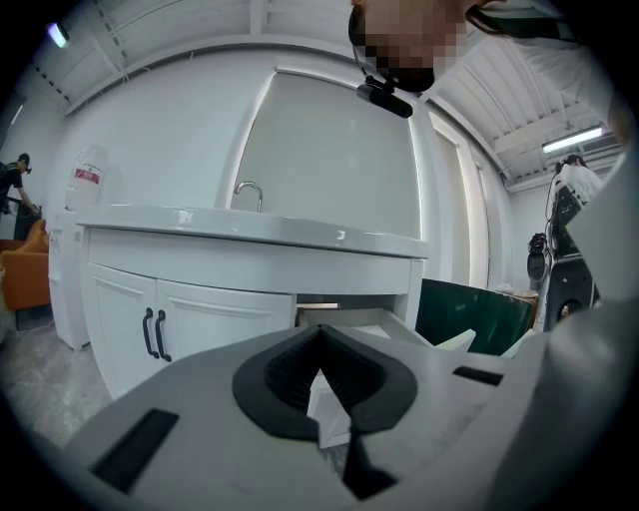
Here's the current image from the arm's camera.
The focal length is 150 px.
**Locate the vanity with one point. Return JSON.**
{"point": [250, 250]}

